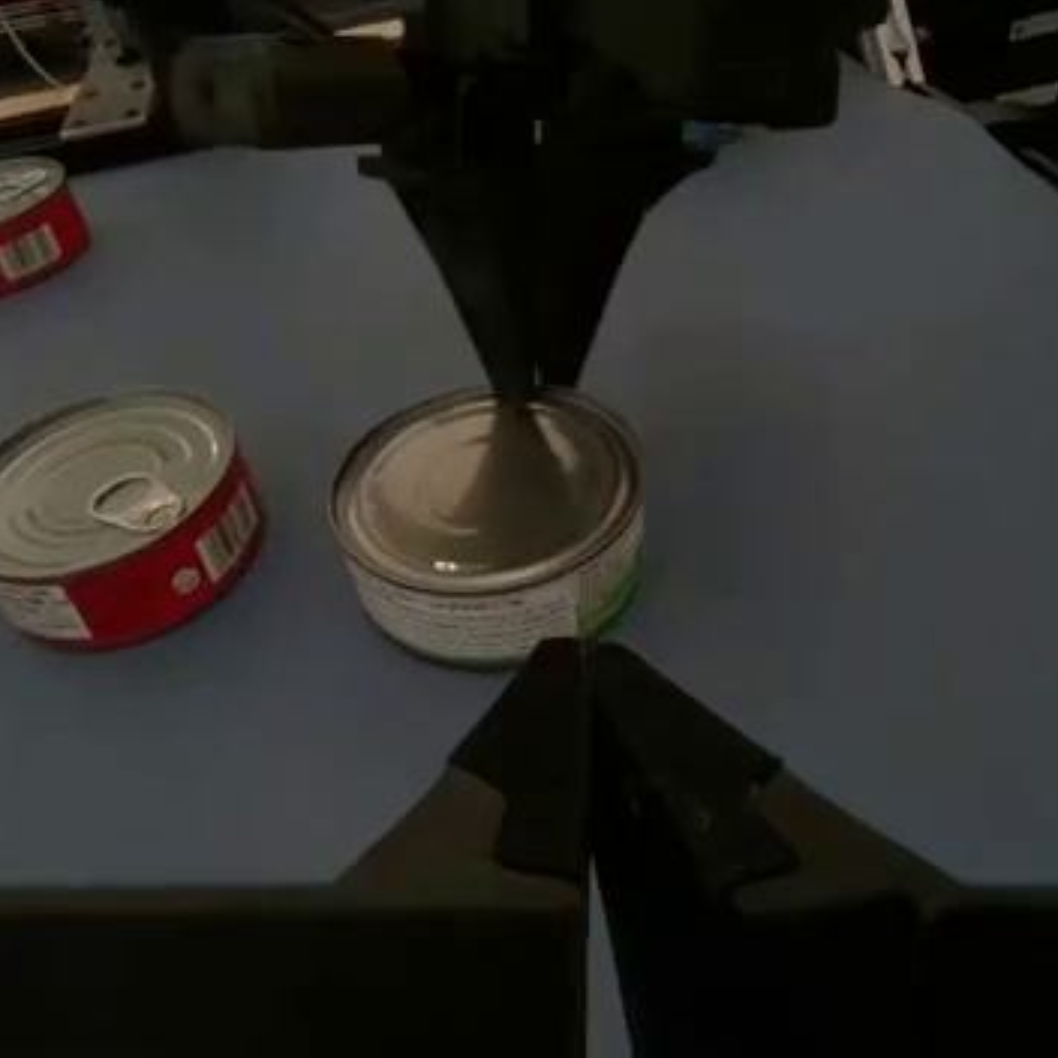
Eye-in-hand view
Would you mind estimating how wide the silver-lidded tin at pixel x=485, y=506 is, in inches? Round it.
3 inches
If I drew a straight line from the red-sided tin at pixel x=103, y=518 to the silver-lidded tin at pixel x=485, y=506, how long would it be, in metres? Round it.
0.12 metres
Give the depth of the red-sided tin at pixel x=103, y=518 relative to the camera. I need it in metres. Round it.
0.28 metres
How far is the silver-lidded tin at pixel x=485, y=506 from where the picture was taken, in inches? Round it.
10 inches
